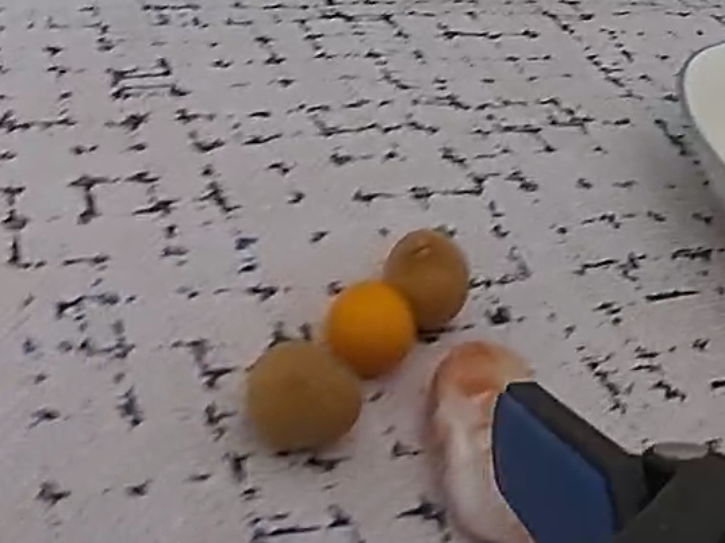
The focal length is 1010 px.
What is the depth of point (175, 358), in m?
0.26
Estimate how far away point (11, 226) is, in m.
0.30
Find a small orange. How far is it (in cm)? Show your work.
Location: (368, 322)
Edge pixels: (336, 296), (403, 354)
Apparent span = sqrt((403 - 336)^2 + (354 - 296)^2) = 89 px
Real span: about 2.4 cm
Depth = focal length * real span / apparent span = 1010 * 2.4 / 89 = 27.2 cm
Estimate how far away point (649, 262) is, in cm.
31.8
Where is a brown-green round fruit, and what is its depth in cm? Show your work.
Location: (300, 395)
Edge pixels: (259, 358), (338, 437)
Apparent span = sqrt((338 - 259)^2 + (437 - 358)^2) = 112 px
Real span: about 2.7 cm
Depth = focal length * real span / apparent span = 1010 * 2.7 / 112 = 24.3 cm
